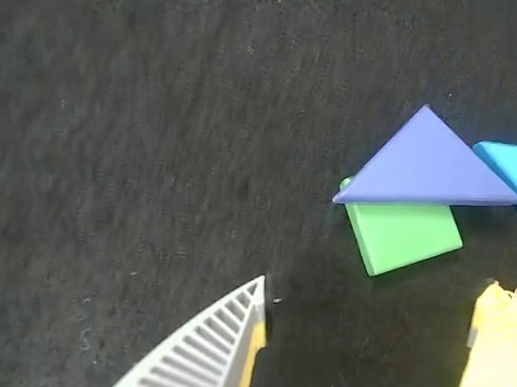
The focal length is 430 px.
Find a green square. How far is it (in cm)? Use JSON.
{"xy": [403, 236], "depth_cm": 15.0}
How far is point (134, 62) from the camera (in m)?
0.16
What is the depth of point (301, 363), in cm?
15.0
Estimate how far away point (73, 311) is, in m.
0.14
